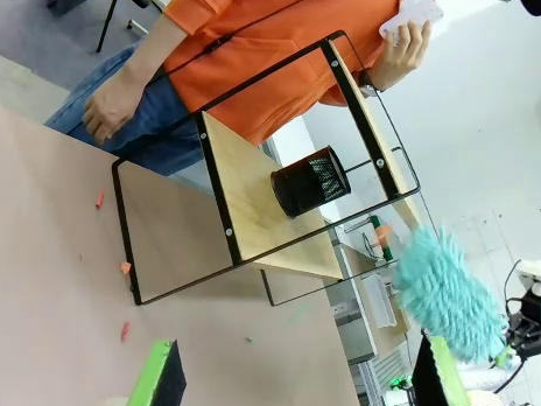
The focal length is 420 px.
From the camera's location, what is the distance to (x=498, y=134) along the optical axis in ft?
11.151

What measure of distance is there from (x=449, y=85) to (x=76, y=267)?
9.546 ft

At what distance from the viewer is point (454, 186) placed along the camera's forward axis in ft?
11.600

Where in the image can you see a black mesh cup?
[310, 181]

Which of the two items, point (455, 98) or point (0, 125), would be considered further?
point (455, 98)

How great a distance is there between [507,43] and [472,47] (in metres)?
0.287

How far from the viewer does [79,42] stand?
2.121 metres

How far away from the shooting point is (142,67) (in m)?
0.634

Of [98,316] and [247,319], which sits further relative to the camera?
[247,319]

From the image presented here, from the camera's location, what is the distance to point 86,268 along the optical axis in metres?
0.450

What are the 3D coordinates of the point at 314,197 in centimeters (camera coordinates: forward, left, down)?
(62.5, -6.5, -0.8)

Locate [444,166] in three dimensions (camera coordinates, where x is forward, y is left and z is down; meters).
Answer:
(3.602, -1.577, -0.346)

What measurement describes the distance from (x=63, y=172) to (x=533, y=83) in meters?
3.483

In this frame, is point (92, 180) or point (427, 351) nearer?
point (427, 351)

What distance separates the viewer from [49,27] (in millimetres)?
1908

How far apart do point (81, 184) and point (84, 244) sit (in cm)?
8.2

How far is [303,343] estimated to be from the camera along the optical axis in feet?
3.001

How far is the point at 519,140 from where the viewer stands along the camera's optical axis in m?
3.299
